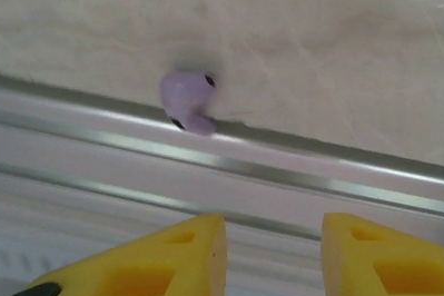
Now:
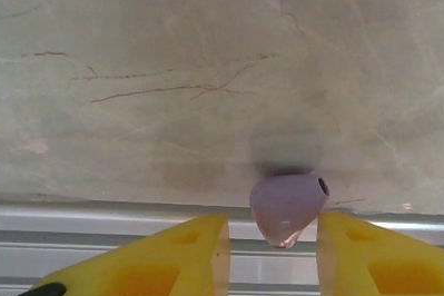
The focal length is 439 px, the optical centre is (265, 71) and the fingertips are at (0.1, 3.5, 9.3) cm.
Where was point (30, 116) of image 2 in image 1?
[30, 5]
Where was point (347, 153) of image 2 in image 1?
[229, 60]
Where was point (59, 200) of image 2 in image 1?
[42, 84]
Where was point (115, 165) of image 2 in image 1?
[78, 55]
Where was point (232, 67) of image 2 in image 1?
out of view
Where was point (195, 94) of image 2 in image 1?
out of view
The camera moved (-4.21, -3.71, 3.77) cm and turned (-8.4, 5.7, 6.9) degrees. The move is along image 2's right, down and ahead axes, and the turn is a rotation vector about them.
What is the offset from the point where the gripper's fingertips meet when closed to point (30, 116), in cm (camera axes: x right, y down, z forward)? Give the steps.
Match in image 1: (30, 5)
Lens distortion: small
Corrected for the turn = (30, 5) rotated by (8.4, -5.7, -6.9) degrees = (-49, -34)
Disparity in y = -34 - 116 = -150 px
Pixels from centre = -34 - 71 = -105 px
Depth = (focal length * move down - pixels from centre * move ahead) / disparity = (439 * (-3.71) - (-105) * 3.77) / (-150) = (-1628.69 - (-395.85)) / (-150) = -1232.84 / (-150) = 8.2 cm
Right of the camera = (x - centre x) * depth / focal length = (30 - 265) * 8.2 / 439 = -4.4 cm
Down from the camera = (y - centre y) * depth / focal length = (116 - 71) * 8.2 / 439 = 0.8 cm
From the fingertips = (right, down, depth) - fingertips = (-4.4, 0.8, 8.2) - (0.1, 3.5, 9.3) = (-4.5, -2.7, -1.1) cm
Between the fingers? no
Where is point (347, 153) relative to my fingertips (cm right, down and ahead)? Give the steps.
Match in image 1: (229, 60)
Lens distortion: small
Corrected for the turn = (229, 60) rotated by (8.4, -5.7, -6.9) degrees = (179, 2)
Disparity in x = 179 - 347 = -168 px
Pixels from centre = 179 - 265 = -86 px
Depth = (focal length * move right - pixels from centre * move ahead) / disparity = (439 * (-4.21) - (-86) * 3.77) / (-168) = (-1848.19 - (-324.22)) / (-168) = -1523.97 / (-168) = 9.1 cm
Right of the camera = (x - centre x) * depth / focal length = (347 - 265) * 9.1 / 439 = 1.7 cm
Down from the camera = (y - centre y) * depth / focal length = (153 - 71) * 9.1 / 439 = 1.7 cm
From the fingertips = (right, down, depth) - fingertips = (1.7, 1.7, 9.1) - (0.1, 3.5, 9.3) = (1.6, -1.8, -0.2) cm
Between the fingers? maybe
